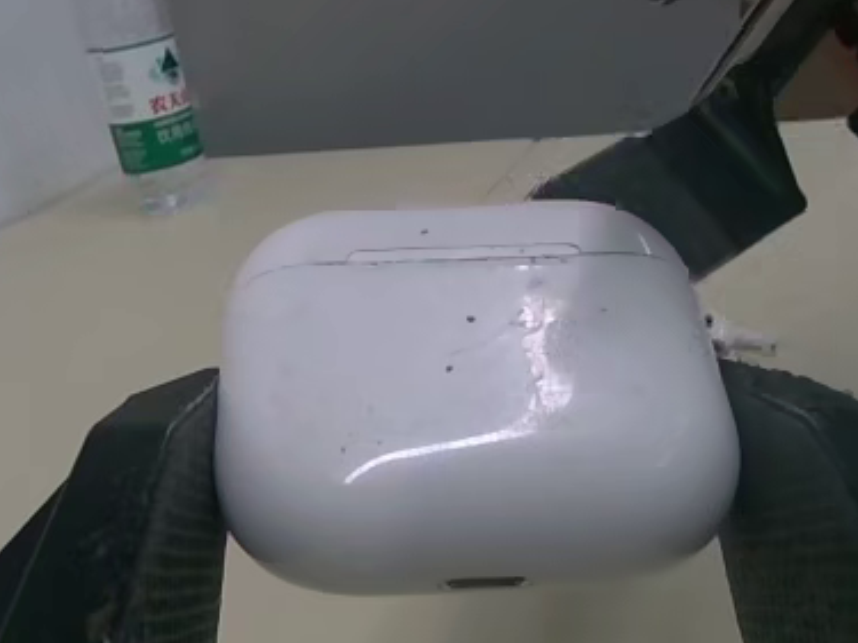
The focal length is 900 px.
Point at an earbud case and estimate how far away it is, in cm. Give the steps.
Position in the image: (477, 390)
Endpoints: (219, 410), (722, 385)
Size in the image = sqrt((722 - 219)^2 + (410 - 385)^2) = 504 px
Physical size: about 4.9 cm
Depth = focal length * physical size / size in the image = 900 * 4.9 / 504 = 8.8 cm
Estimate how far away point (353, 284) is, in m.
0.10
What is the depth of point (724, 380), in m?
0.09
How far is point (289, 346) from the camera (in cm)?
9.1
